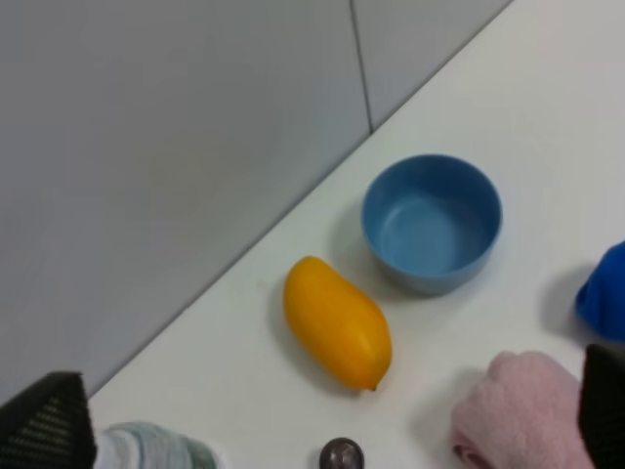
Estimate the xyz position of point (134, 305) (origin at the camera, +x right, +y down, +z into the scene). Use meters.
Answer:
(-0.147, 0.062, 0.497)

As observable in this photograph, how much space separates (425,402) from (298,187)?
227 millimetres

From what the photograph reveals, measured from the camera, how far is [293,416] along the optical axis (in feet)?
1.555

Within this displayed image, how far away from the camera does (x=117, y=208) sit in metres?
0.419

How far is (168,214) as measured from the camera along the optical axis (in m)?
0.461

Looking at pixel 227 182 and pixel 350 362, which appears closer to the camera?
pixel 350 362

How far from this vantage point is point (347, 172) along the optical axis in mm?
581

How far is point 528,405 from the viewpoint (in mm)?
373

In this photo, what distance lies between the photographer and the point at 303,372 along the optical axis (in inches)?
19.27

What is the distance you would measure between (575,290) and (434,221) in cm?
12.8

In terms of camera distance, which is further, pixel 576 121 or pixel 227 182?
pixel 576 121

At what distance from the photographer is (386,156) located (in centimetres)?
58.1

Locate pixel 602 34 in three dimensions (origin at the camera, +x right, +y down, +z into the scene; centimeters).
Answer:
(29.3, -19.7, 60.4)

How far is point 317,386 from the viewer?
48.2cm

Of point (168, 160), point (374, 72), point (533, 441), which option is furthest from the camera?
point (374, 72)

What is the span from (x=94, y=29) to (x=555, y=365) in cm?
35.0

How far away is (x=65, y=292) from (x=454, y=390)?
0.300 metres
